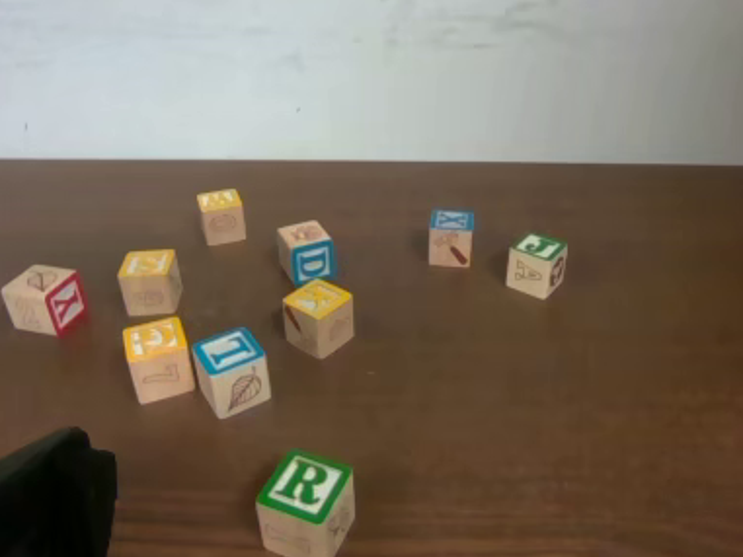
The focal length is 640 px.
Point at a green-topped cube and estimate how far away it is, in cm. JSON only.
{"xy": [305, 503], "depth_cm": 25.0}
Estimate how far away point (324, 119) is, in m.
0.606
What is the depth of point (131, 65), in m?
0.578
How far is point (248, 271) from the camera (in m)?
0.452
